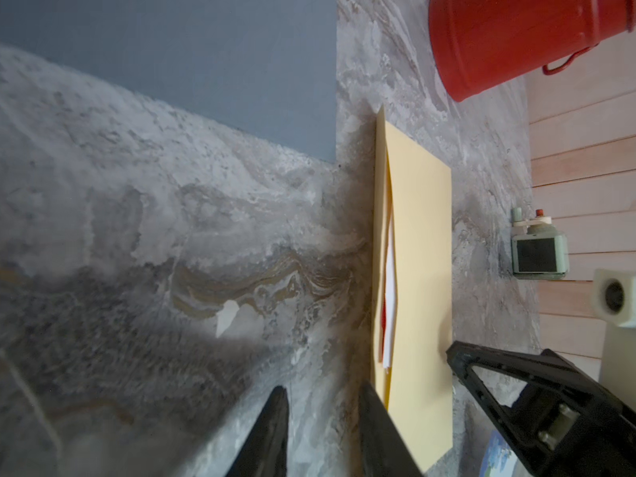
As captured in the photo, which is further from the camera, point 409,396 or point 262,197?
point 409,396

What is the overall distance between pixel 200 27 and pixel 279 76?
0.033 meters

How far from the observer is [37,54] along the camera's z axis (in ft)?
0.228

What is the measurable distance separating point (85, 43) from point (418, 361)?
0.210 metres

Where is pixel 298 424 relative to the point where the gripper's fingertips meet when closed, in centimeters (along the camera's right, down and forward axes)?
(-1.1, 2.3, 2.0)

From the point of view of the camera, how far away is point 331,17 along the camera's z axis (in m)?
0.143

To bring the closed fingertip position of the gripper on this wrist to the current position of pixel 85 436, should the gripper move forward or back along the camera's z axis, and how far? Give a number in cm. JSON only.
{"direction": "back", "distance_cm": 2.4}

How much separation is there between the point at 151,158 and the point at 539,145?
0.697 metres

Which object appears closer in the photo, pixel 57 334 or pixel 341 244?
pixel 57 334

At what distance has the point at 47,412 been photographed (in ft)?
0.216

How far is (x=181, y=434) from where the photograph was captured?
85mm

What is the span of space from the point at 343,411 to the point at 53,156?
0.143 meters

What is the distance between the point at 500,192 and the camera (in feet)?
1.132

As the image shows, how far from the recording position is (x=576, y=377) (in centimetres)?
16.3

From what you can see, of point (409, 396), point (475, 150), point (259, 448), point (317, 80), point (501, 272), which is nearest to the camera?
point (259, 448)

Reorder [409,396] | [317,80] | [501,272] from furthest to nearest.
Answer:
[501,272], [409,396], [317,80]

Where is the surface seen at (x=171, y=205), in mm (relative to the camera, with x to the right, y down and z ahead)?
(-47, -10, 87)

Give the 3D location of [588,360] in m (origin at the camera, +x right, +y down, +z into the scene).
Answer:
(0.512, 0.215, 0.486)

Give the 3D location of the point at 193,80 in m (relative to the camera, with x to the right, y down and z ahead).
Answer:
(-0.043, -0.051, 0.094)

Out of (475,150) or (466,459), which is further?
(475,150)

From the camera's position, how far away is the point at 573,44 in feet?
0.604

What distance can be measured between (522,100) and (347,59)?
501mm

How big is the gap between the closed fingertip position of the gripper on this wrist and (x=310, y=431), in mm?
37

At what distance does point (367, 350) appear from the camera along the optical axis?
14.7 centimetres

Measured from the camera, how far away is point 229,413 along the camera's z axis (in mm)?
95

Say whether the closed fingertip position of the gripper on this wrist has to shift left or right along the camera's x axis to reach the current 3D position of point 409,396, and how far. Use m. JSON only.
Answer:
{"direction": "right", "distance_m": 0.056}

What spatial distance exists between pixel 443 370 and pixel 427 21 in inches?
10.42
